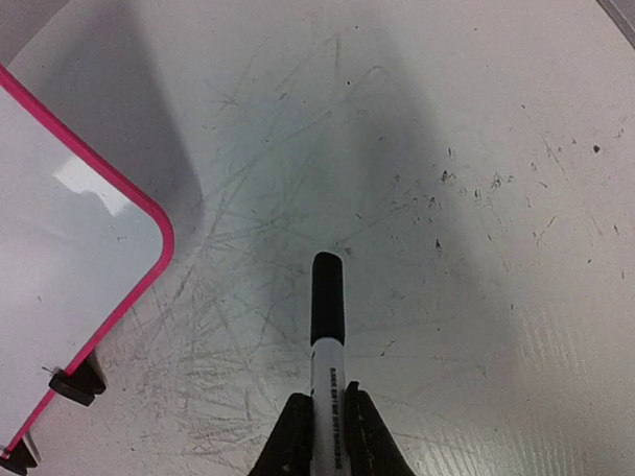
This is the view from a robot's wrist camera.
the small rectangular red-rimmed whiteboard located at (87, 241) vertical displacement from end effector boresight, wrist camera: 1.5 cm up
gripper tip distance to the white-barrelled black-tipped marker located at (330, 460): 2.3 cm
end effector lateral offset to the small rectangular red-rimmed whiteboard: 11.8 cm left
the small rectangular red-rimmed whiteboard distance along gripper axis: 6.9 cm
